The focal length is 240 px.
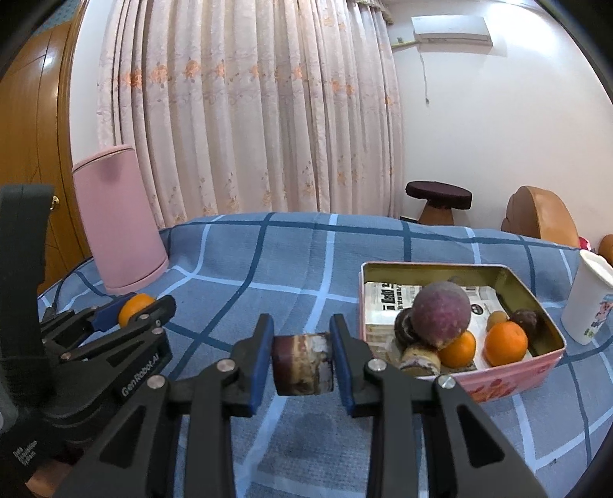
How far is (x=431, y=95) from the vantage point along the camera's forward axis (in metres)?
1.621

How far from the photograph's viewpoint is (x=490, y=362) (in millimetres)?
146

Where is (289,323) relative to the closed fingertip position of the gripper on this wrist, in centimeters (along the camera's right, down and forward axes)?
(-1.1, 2.7, 11.1)

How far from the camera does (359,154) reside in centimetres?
170.0

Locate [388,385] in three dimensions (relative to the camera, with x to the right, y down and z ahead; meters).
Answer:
(0.029, 0.040, 0.065)

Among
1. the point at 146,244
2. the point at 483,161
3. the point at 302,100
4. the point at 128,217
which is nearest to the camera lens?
the point at 128,217

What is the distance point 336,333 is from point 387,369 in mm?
32

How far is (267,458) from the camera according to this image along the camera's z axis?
4.55 inches

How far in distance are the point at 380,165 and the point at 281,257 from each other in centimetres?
197.0

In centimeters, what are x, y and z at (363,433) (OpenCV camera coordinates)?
(4.5, 12.0, 12.8)

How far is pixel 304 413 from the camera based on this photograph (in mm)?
149

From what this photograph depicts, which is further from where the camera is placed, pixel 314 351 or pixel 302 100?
pixel 302 100

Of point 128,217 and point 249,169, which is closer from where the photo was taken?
point 128,217

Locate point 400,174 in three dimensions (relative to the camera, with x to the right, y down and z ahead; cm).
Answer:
(106.5, -92.4, 219.6)

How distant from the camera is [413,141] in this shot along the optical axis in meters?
2.024

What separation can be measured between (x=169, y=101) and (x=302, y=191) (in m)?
0.907

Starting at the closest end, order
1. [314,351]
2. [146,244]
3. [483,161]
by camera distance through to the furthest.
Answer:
[314,351] < [146,244] < [483,161]

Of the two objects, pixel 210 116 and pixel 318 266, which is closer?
pixel 318 266

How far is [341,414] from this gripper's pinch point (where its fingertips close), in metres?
0.083

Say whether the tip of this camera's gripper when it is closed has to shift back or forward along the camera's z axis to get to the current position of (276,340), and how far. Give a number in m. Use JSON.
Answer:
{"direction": "back", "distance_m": 0.018}

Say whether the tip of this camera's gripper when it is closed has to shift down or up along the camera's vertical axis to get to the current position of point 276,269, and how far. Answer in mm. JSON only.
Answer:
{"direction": "up", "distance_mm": 26}

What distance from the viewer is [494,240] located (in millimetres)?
253

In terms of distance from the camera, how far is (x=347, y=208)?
1.761 metres

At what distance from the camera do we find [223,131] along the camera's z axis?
0.954 metres

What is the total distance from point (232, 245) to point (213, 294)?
9.1cm

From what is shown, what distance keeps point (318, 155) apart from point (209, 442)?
4.935ft

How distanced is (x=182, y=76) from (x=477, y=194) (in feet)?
8.392
